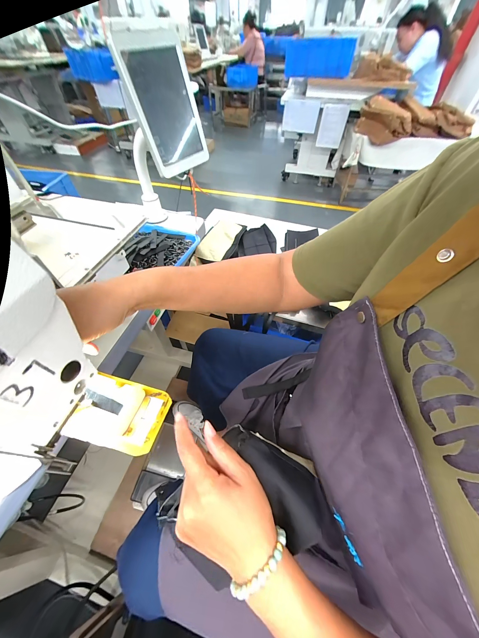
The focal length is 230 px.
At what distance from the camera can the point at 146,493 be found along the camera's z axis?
74.4cm

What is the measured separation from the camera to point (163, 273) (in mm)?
267

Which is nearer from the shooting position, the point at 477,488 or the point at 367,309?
the point at 477,488

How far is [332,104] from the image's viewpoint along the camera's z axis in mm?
1968

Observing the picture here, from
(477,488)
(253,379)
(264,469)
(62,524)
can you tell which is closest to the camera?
(477,488)

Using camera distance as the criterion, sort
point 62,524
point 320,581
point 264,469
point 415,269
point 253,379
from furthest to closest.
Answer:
point 62,524, point 253,379, point 320,581, point 264,469, point 415,269

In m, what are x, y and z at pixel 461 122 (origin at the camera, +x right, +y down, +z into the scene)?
(1.708, -1.513, 1.747)

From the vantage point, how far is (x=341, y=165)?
229.7 cm

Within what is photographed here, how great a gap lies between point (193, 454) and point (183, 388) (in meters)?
0.88

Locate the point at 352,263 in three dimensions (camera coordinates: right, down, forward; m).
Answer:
(0.129, -0.063, 0.260)

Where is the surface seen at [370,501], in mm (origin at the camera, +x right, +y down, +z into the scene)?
(99, 138, 171)

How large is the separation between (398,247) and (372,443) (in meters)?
0.17

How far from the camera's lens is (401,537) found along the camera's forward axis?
0.15 metres

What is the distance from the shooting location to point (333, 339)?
25.5 cm

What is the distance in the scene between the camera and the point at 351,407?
8.21 inches

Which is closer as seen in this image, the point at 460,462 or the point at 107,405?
the point at 460,462

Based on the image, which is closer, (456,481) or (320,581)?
(456,481)

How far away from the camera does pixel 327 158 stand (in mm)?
2325

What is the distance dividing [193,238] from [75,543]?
1.06 m

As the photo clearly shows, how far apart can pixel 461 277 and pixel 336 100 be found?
8.729 ft

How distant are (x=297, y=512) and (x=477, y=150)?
0.35 m

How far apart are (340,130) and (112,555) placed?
123.16 inches

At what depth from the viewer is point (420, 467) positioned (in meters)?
0.15
